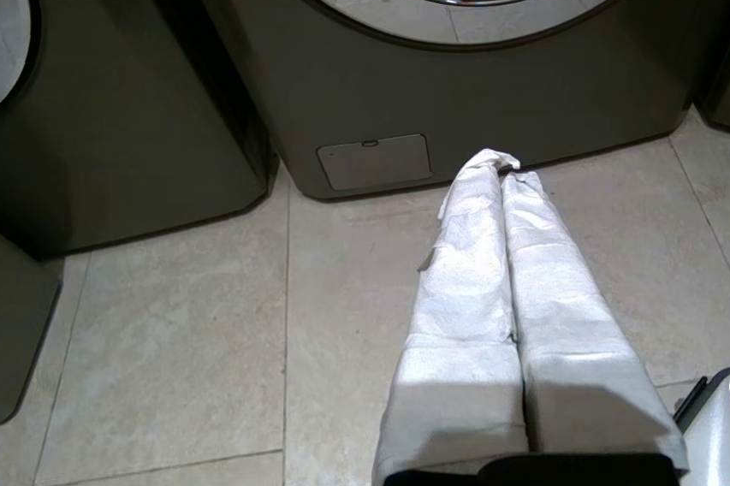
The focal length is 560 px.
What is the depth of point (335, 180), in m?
0.878
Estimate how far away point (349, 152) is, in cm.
82.7
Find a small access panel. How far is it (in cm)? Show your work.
Position in the image: (373, 161)
Endpoints: (324, 172), (428, 158)
Size in the image = √((428 - 324)² + (172 - 158)²) = 105 px
True size ≈ 16.0 cm
Depth = focal length · true size / size in the image = 560 · 16.0 / 105 = 85.3 cm
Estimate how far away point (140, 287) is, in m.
0.866
